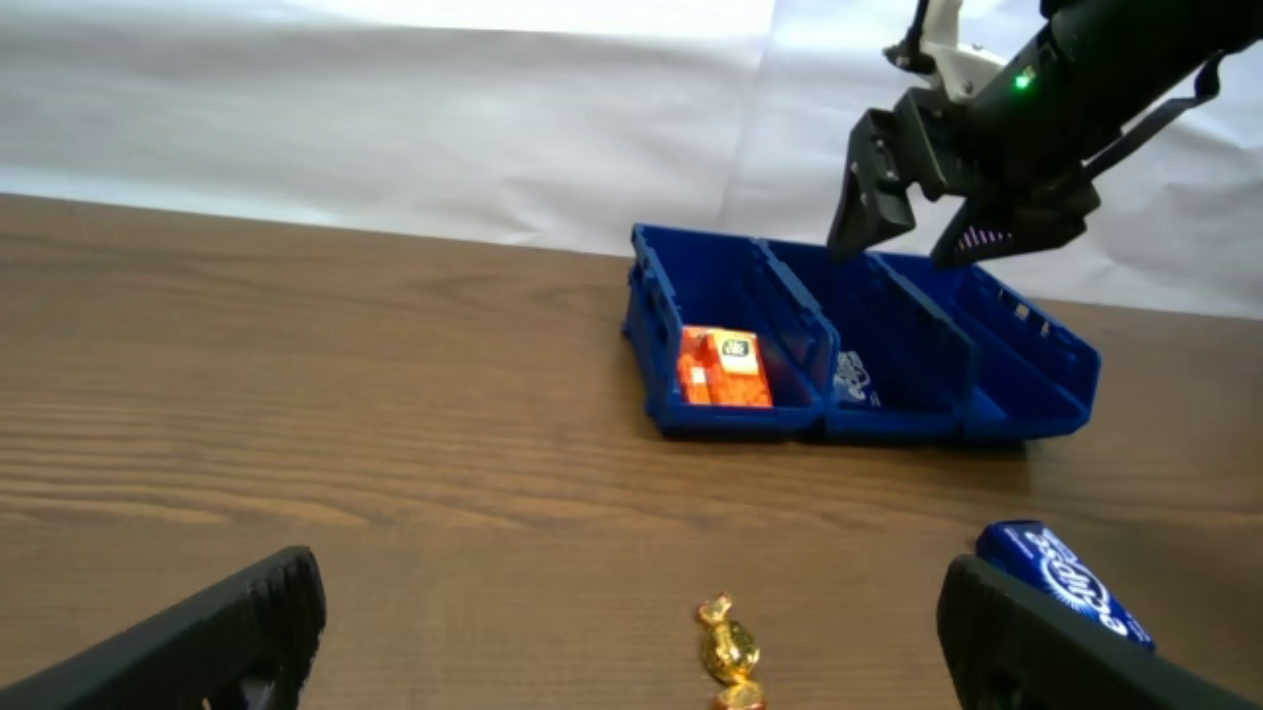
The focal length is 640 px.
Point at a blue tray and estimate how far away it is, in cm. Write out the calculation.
Location: (971, 365)
Edges: (623, 326), (1096, 380)
Size in pixels = √((1096 - 623)² + (380 - 326)²) = 476 px
Real size ≈ 32.0 cm
Depth = focal length × real size / size in pixels = 640 × 32.0 / 476 = 43.0 cm
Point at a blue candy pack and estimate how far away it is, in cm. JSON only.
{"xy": [1019, 545], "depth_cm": 33.2}
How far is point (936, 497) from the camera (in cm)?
39.1
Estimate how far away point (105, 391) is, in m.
0.35
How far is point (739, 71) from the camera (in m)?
0.54
